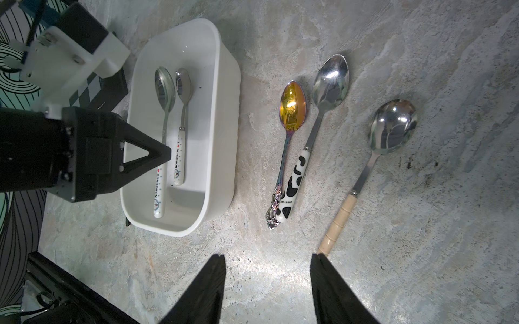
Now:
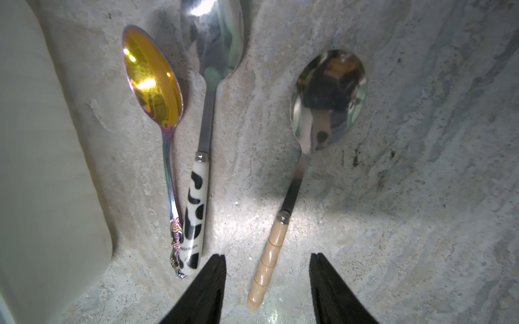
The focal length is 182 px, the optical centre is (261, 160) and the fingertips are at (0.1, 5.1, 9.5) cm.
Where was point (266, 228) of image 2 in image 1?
[338, 203]
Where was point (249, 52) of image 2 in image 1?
[347, 98]
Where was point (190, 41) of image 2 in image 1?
[319, 89]
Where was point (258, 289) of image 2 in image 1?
[325, 248]
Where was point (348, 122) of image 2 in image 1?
[404, 136]
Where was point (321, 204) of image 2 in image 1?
[381, 191]
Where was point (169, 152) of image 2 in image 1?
[287, 145]
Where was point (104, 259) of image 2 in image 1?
[222, 207]
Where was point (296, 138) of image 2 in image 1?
[369, 146]
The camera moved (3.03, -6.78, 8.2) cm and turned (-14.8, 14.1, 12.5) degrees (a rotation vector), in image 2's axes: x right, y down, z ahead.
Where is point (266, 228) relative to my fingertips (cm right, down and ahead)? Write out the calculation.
Match in image 1: (338, 203)
Lens distortion: small
Without the rotation = (338, 203) rotated by (14.8, -14.1, -12.5) degrees = (290, 143)
Disparity in y = 143 - 228 = -85 px
Pixels from centre = 143 - 160 = -17 px
Depth = (focal length * move down - pixels from centre * move ahead) / disparity = (182 * (-6.78) - (-17) * 8.2) / (-85) = (-1233.96 - (-139.4)) / (-85) = -1094.56 / (-85) = 12.9 cm
Right of the camera: about 0.3 cm
Down from the camera: about 4.5 cm
From the fingertips = (right, down, depth) - fingertips = (0.3, 4.5, 12.9) - (0.1, 5.1, 9.5) = (0.2, -0.6, 3.4) cm
Between the fingers? no
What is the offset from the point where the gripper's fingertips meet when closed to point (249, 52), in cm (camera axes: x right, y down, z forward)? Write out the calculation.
Match in image 1: (347, 98)
Lens distortion: small
Without the rotation = (347, 98) rotated by (14.8, -14.1, -12.5) degrees = (284, 32)
Disparity in x = 284 - 249 = 35 px
Pixels from centre = 284 - 261 = 23 px
Depth = (focal length * move right - pixels from centre * move ahead) / disparity = (182 * 3.03 - 23 * 8.2) / 35 = (551.46 - 188.6) / 35 = 362.86 / 35 = 10.4 cm
Right of the camera: about -0.7 cm
Down from the camera: about -5.8 cm
From the fingertips = (right, down, depth) - fingertips = (-0.7, -5.8, 10.4) - (0.1, 5.1, 9.5) = (-0.8, -10.9, 0.9) cm
Between the fingers? no
